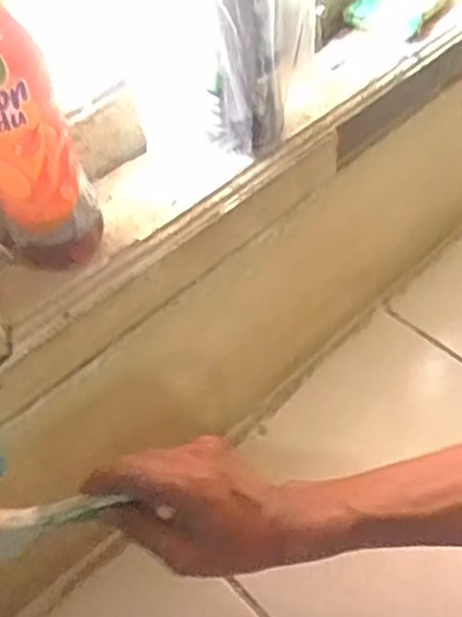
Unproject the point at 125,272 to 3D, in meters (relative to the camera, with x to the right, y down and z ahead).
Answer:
(-0.071, -0.024, 0.463)

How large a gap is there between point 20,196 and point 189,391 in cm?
24.4

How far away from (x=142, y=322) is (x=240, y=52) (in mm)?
194

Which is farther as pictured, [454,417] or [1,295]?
[454,417]

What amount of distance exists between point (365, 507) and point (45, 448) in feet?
0.738

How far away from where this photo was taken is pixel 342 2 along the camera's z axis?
616 millimetres

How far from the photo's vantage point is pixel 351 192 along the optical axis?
0.604 m

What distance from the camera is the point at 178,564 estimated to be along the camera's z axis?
43.1 centimetres

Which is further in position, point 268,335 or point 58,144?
point 268,335

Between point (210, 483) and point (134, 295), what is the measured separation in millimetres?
138

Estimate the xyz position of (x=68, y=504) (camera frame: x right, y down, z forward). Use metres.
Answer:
(-0.104, 0.126, 0.448)

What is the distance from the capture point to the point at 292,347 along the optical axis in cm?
69.3

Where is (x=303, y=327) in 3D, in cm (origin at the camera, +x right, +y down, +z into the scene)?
(7.2, 1.9, 68.6)

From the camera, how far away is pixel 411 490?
0.439 m

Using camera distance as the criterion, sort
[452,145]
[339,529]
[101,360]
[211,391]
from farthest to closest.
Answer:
[452,145], [211,391], [101,360], [339,529]

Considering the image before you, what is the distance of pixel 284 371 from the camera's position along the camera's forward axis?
27.77 inches

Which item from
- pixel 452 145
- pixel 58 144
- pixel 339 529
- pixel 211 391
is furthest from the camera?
pixel 452 145

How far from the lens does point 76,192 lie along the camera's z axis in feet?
1.380

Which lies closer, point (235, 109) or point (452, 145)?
point (235, 109)

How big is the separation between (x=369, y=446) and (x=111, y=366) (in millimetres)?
288

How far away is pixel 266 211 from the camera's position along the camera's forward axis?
1.725 feet

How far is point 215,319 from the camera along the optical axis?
1.856 feet

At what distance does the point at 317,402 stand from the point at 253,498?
25.9 centimetres
